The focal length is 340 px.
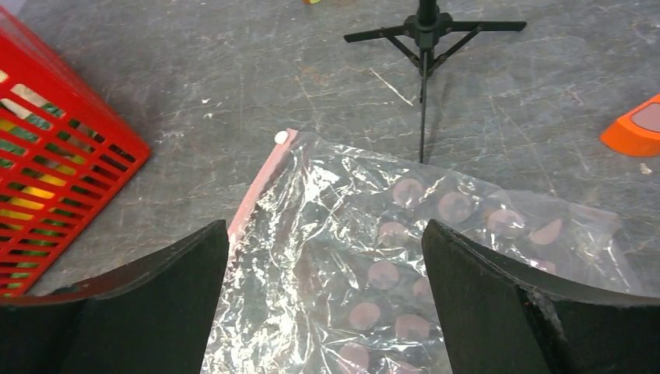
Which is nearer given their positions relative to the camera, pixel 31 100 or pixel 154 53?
pixel 31 100

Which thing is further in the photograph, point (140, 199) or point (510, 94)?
point (140, 199)

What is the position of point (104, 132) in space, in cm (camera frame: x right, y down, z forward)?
(-22.7, -5.7, 33.9)

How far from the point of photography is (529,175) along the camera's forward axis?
0.29 metres

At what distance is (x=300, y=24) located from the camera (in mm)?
427

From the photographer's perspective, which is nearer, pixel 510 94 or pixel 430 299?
pixel 430 299

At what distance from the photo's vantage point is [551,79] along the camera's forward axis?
0.32 metres

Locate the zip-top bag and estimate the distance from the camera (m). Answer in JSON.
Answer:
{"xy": [373, 257], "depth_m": 0.304}

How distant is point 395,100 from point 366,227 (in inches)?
5.50

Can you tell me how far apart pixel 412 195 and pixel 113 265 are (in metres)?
0.34

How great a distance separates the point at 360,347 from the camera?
0.28 meters

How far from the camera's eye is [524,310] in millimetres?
72

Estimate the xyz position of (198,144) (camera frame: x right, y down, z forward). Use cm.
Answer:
(-15.6, -5.2, 40.2)

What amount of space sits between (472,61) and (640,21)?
15.0 centimetres

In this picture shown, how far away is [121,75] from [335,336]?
0.47m

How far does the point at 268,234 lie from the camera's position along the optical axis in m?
0.34

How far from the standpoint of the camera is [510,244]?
0.28 metres

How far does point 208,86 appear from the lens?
1.415 feet
